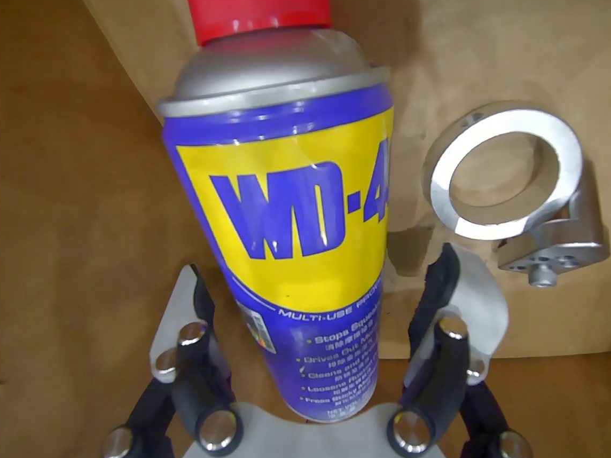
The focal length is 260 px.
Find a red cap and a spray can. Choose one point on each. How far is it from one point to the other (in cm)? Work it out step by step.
Red cap: pixel (224, 9), depth ≈ 5.0 cm
Spray can: pixel (278, 117), depth ≈ 5.0 cm
Gap in the image plane ≈ 2.7 cm
Depth gap = 5.0 - 5.0 = 0.0 cm
Total distance = sqrt(gap in the image plane^2 + depth gap^2) = sqrt(2.7^2 + 0.0^2) = 2.7 cm
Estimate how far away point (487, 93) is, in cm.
8.2
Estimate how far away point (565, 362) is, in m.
0.15
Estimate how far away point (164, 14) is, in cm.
8.9
